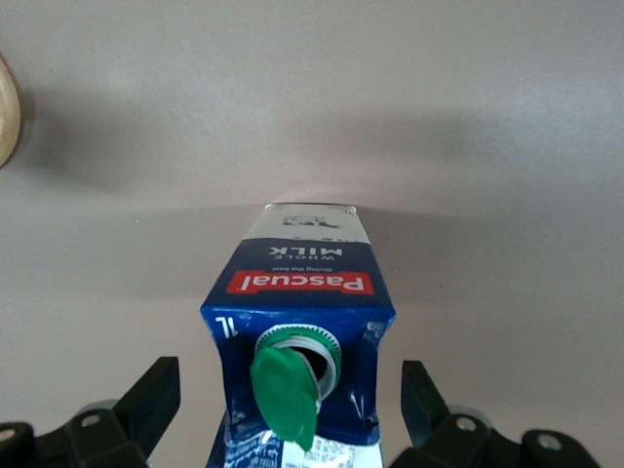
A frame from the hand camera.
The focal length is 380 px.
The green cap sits 0.047 m from the gripper's fingertips.
